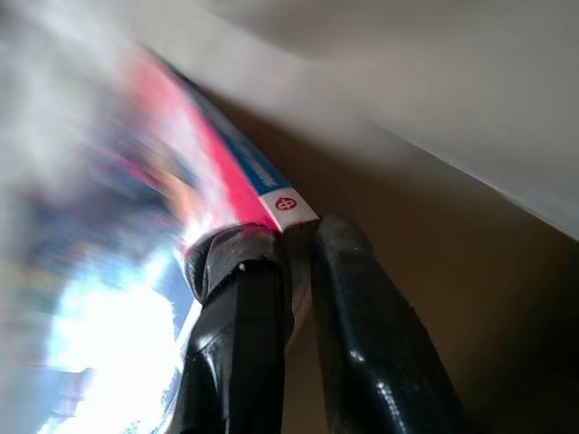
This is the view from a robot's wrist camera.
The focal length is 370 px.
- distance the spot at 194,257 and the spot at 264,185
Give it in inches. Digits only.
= 1.1
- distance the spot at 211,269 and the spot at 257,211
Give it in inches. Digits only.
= 1.1
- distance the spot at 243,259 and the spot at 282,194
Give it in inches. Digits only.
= 1.3
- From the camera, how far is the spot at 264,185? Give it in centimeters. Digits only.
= 10.4
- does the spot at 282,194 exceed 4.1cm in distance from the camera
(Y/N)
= Y
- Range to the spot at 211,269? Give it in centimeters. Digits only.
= 7.6
